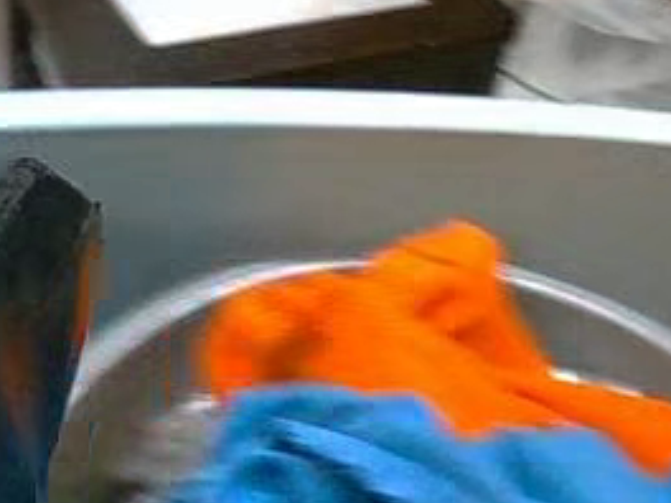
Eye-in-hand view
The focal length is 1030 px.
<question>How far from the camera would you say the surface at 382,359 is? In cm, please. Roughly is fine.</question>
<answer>About 30 cm</answer>
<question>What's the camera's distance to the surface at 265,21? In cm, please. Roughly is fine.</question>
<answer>About 88 cm</answer>
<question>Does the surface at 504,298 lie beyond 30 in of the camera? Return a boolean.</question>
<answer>False</answer>
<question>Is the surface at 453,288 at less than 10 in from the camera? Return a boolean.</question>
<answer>False</answer>
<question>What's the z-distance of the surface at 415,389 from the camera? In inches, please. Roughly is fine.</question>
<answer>About 11 in</answer>
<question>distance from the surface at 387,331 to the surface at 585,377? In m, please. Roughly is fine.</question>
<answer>About 0.16 m</answer>
